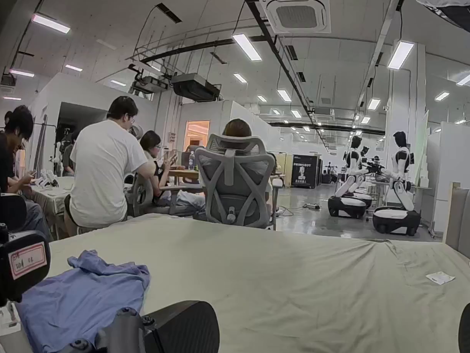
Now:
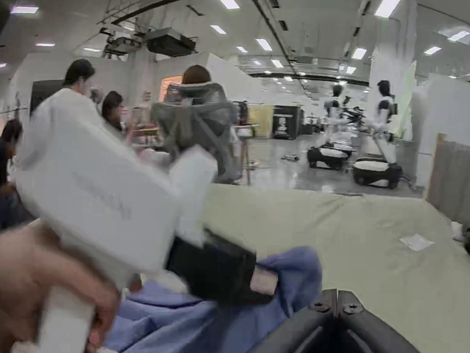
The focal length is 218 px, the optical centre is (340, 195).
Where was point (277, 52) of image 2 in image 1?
[296, 103]
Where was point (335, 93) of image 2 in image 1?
[354, 144]
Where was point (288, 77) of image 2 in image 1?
[306, 127]
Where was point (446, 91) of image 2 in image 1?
[457, 137]
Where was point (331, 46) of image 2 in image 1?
[347, 96]
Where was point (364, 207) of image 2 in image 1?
[392, 251]
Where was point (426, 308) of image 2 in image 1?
[451, 325]
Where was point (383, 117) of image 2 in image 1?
[400, 167]
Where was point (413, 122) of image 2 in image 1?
[429, 170]
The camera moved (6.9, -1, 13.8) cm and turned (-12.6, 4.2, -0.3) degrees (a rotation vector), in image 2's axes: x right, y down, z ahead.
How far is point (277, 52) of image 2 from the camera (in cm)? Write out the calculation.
Same point in image 1: (296, 103)
Lens distortion: too large to triangulate
Depth by eye ≈ 649.3 cm
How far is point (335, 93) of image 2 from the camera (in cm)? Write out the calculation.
Same point in image 1: (354, 144)
Lens distortion: too large to triangulate
Depth by eye ≈ 360.7 cm
